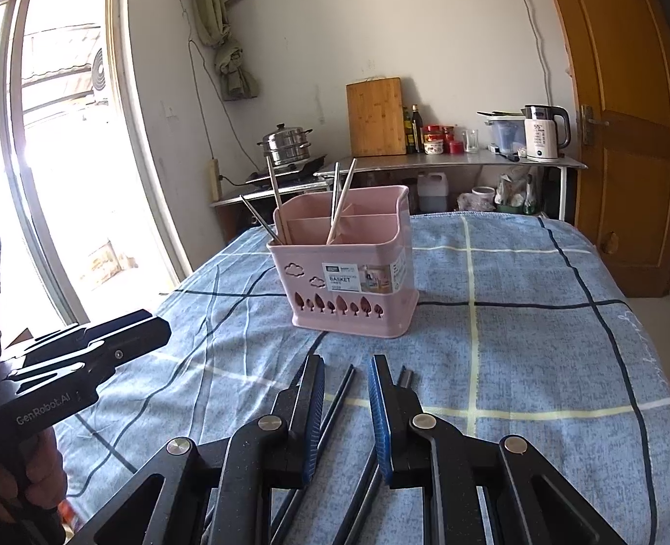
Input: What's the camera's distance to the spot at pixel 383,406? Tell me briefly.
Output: I'd say 0.087 m.
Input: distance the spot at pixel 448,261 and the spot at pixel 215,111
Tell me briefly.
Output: About 1.647 m, straight-line.
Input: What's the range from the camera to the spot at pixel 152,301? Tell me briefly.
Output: Roughly 2.168 m from the viewpoint.
